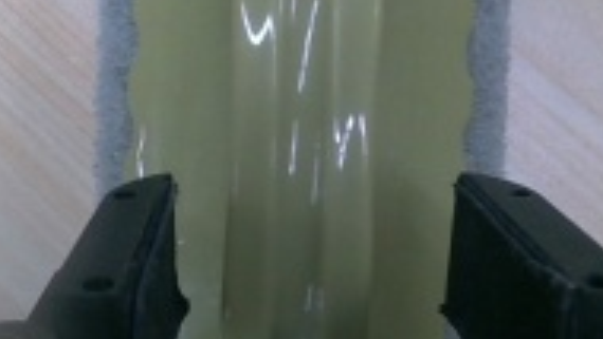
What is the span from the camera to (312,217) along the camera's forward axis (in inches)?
4.72

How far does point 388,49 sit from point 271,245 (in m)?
0.04

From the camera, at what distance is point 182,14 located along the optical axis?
0.13 m

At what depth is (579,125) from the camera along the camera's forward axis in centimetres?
15.7

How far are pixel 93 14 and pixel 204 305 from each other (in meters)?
0.08

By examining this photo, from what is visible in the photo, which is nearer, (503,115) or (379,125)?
(379,125)

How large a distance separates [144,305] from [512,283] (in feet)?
0.14

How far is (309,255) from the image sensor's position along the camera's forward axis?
12.1 cm

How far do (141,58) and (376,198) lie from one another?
0.05 m

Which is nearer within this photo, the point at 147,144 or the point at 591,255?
the point at 591,255

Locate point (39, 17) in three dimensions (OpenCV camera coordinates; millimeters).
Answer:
(-59, -35, 153)

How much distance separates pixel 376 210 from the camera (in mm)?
115

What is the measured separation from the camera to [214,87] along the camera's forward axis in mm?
125

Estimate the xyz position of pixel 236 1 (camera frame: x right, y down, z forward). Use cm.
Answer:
(-1.1, -2.9, 11.9)

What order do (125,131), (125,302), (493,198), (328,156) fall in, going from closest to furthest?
(125,302)
(493,198)
(328,156)
(125,131)

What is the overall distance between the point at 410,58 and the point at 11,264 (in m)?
0.10

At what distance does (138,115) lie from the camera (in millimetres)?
130

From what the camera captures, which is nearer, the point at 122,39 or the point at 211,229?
the point at 211,229

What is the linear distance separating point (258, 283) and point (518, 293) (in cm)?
5.2

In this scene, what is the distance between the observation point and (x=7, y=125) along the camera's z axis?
154 millimetres

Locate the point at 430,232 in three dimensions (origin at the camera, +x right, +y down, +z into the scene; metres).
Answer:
(0.021, 0.010, 0.114)

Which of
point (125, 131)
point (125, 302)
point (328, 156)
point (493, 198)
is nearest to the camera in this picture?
point (125, 302)

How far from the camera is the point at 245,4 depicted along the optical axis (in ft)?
0.39
